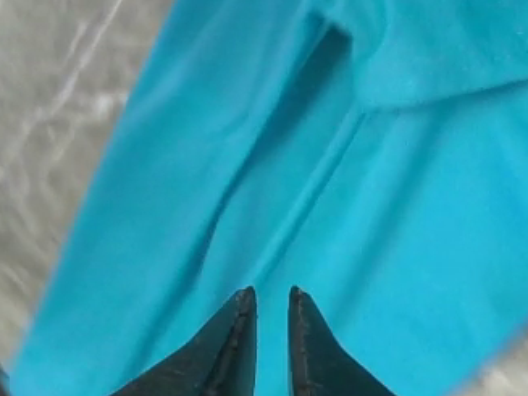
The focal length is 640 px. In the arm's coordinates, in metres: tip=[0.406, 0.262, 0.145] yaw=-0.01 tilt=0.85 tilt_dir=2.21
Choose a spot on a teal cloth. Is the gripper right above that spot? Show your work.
Teal cloth: pixel (444, 60)
Spot straight below the gripper: (458, 215)
Gap right in the picture ≈ -0.004 m
Gap up in the picture ≈ 0.057 m
Picture right, in the arm's axes = (cos(yaw), sin(yaw)) = (cos(-0.01), sin(-0.01)) = (1.000, -0.010)
Picture up, in the arm's axes = (-sin(yaw), cos(yaw)) = (0.010, 1.000)
Move = gap right × picture right + gap up × picture up = -0.004 × (1.000, -0.010) + 0.057 × (0.010, 1.000) = (-0.003, 0.057) m
Goal = tip + move = (0.406, 0.262) + (-0.003, 0.057) = (0.403, 0.319) m
Distance to move = √((-0.003)² + 0.057²) = 0.057 m
Lined up (within 0.02 m)? 0.057 ≥ 0.02, so no
